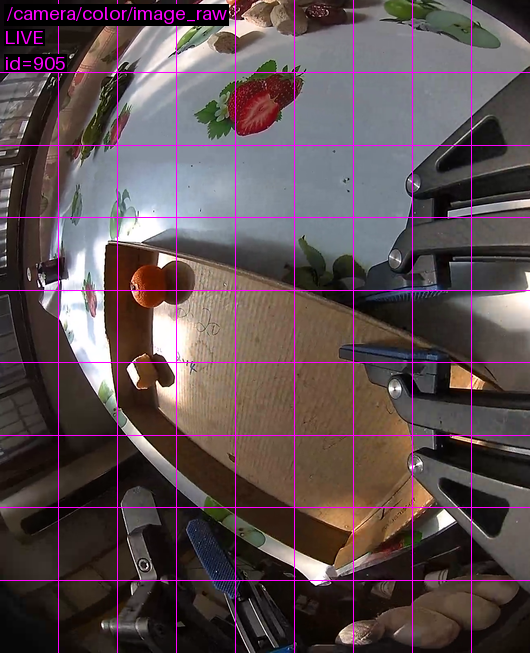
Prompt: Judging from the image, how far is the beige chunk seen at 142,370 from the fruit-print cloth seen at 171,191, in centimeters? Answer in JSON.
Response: {"value_cm": 16.9}

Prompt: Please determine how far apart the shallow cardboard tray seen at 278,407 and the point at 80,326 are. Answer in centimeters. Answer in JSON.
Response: {"value_cm": 44.7}

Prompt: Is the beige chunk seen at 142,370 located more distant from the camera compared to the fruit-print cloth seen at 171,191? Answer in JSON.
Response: {"value": true}

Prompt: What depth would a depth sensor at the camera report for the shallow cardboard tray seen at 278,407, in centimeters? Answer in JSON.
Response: {"value_cm": 16.5}

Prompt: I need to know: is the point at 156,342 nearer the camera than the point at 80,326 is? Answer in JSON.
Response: {"value": true}

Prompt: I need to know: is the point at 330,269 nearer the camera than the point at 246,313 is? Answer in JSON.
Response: {"value": true}

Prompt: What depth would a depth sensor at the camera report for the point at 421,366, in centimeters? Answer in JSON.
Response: {"value_cm": 7.2}

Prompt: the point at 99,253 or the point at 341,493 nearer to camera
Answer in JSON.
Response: {"value": "point at 341,493"}

